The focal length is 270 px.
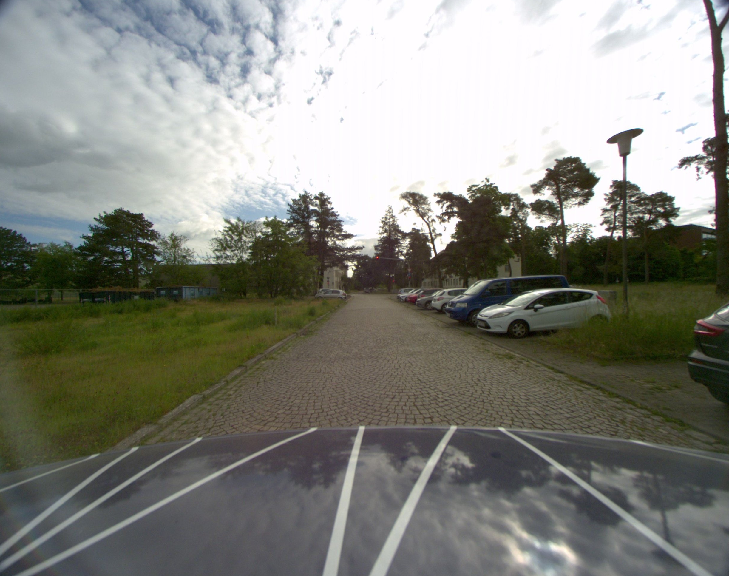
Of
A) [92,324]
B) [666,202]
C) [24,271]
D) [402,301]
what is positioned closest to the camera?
[92,324]

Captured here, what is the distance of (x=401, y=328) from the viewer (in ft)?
35.8

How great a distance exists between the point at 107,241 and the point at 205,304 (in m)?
45.4

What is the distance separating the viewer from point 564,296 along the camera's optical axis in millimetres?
9611

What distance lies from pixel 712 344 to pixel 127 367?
984 centimetres

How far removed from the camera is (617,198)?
2086 inches

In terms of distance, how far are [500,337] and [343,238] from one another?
4865cm

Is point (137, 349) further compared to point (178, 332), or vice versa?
point (178, 332)

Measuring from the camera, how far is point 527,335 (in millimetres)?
8193

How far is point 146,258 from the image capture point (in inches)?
2187

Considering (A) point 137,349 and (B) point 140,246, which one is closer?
(A) point 137,349

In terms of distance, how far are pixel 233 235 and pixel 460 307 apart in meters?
28.2

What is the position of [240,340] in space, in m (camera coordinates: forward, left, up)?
(8.42, 3.87, -1.63)

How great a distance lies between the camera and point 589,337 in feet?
21.4

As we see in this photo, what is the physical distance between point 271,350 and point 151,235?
68.0 meters

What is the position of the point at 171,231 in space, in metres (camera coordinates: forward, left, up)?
(59.87, 42.63, 12.53)

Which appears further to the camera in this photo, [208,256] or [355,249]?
[355,249]

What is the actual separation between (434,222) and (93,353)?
51.4 meters

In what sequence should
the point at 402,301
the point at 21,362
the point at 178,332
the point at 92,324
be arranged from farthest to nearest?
the point at 402,301, the point at 92,324, the point at 178,332, the point at 21,362

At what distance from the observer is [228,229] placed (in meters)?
33.0

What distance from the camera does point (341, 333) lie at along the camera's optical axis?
10537 millimetres

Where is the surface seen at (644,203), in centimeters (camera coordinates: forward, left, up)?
(4863, -4958, 1491)

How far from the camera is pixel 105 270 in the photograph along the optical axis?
157 ft
